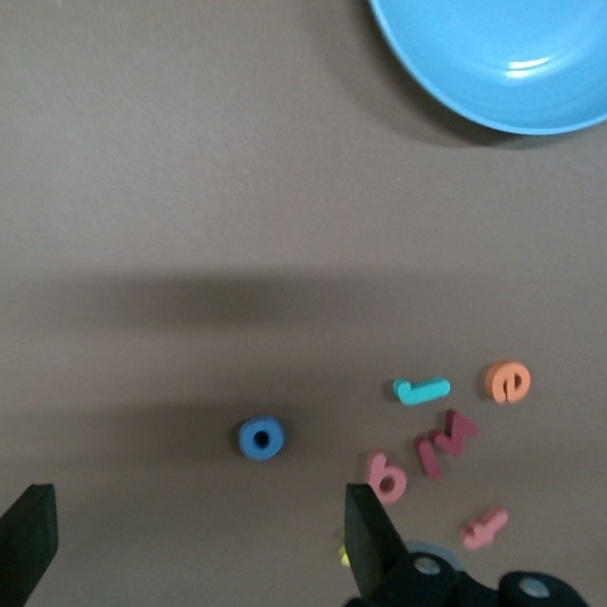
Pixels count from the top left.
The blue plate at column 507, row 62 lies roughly 271 mm from the fingertips.
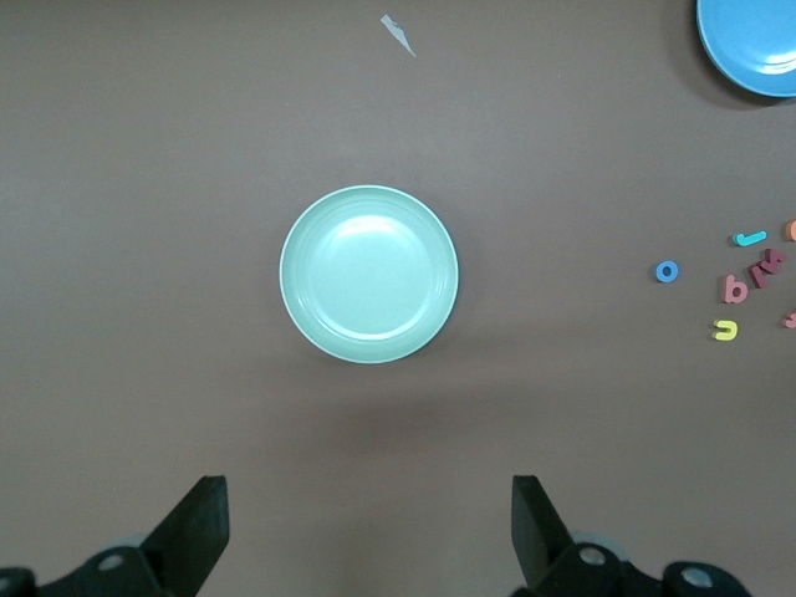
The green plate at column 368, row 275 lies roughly 400 mm from the fingertips.
